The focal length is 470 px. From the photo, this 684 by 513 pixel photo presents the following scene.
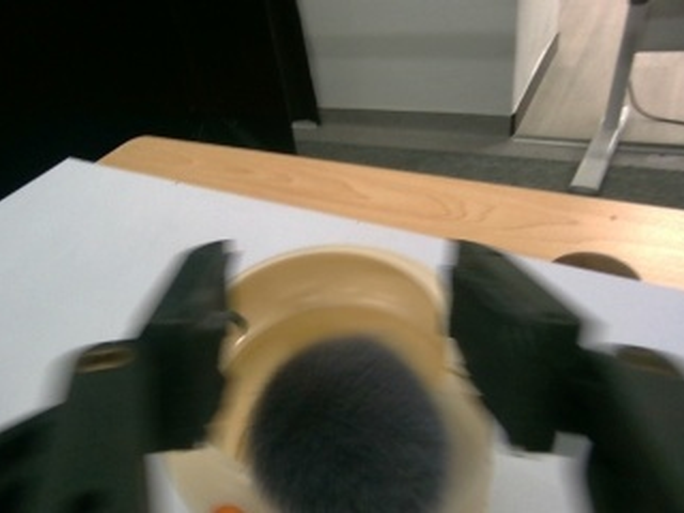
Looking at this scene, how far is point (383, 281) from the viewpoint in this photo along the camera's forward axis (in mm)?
166

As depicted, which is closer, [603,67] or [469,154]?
[469,154]

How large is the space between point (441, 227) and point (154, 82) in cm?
92.6

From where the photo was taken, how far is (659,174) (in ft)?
4.492

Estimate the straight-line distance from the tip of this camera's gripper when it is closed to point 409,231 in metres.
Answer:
0.219

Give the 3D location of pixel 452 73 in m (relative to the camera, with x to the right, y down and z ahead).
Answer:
(0.364, -0.611, 1.592)

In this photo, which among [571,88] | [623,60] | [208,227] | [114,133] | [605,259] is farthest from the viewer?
[571,88]

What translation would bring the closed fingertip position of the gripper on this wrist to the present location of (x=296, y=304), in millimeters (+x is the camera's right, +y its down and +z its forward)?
(-15, 12, 63)

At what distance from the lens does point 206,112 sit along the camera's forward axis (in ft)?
3.961

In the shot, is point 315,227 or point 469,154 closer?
point 315,227

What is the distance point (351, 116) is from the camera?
1846 mm

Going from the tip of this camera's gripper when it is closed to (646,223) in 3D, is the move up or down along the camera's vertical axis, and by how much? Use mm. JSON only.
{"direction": "up", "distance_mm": 29}

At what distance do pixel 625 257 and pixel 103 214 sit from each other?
41.3 cm

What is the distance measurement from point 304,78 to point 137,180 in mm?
1451

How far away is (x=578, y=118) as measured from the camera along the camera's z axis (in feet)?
5.437

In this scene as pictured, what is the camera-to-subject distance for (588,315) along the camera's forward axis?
0.846 feet

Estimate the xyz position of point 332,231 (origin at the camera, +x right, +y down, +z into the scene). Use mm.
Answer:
(-8, -18, 338)

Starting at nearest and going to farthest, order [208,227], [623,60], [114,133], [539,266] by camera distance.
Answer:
[539,266], [208,227], [114,133], [623,60]

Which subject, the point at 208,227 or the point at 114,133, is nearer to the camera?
the point at 208,227

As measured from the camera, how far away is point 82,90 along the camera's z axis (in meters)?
0.887

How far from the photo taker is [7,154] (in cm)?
79.0

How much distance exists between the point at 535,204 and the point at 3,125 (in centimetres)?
87.8

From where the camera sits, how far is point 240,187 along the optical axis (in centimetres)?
44.9

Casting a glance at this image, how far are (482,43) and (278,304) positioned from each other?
1552mm

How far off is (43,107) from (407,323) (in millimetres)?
938

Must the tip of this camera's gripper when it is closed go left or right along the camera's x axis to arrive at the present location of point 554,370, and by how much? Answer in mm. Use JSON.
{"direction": "right", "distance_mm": 35}

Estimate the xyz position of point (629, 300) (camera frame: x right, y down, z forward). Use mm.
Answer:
(152, 23, 262)
